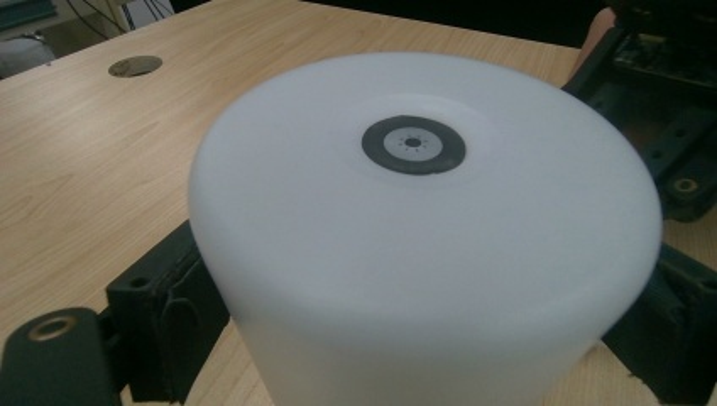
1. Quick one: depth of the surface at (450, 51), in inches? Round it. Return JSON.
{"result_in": 15}
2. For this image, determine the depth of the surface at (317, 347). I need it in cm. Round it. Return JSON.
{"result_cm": 5}
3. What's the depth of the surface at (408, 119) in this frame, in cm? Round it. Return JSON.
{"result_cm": 7}
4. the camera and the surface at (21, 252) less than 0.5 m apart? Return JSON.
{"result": true}
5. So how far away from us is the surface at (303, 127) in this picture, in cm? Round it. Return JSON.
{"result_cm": 7}
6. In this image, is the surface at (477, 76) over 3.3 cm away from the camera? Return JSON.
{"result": true}
